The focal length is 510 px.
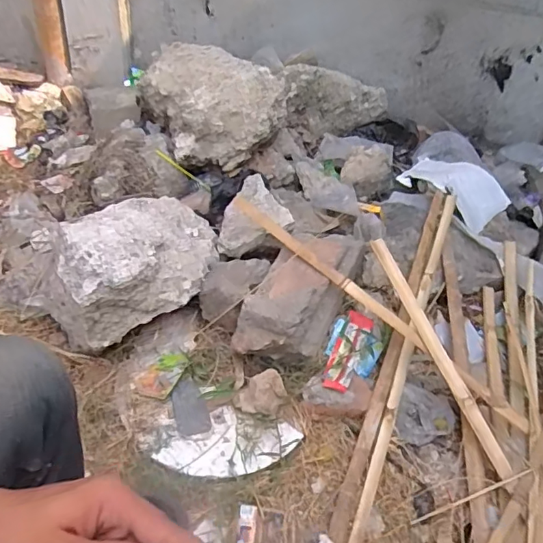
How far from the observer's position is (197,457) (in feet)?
2.877

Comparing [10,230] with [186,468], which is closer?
[186,468]

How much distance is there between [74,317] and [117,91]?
814 millimetres

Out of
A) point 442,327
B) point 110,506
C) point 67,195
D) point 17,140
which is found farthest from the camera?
point 17,140

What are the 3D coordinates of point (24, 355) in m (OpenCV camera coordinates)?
(-0.206, 0.070, 0.424)

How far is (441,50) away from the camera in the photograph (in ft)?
4.689

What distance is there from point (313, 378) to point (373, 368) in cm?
12.8

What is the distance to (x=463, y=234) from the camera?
123.1 cm

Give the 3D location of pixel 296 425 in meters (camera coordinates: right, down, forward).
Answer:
(0.046, 0.285, 0.941)

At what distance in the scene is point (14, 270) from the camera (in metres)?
1.045

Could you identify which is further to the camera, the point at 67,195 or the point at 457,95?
the point at 457,95

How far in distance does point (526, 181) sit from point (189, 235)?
101.4cm

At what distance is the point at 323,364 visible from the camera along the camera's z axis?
3.280ft

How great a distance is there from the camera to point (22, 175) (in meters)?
1.286

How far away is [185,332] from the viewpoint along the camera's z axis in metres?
1.055

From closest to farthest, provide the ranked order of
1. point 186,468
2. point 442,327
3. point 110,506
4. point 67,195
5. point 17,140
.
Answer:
point 110,506, point 186,468, point 442,327, point 67,195, point 17,140

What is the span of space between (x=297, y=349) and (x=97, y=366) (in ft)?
1.251

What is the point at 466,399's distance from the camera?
89.7cm

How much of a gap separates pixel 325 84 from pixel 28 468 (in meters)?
1.307

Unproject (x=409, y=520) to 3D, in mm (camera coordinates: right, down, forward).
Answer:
(228, 410, 837)

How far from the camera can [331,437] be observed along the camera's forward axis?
91.6 centimetres

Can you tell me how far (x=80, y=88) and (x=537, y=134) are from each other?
4.567 ft
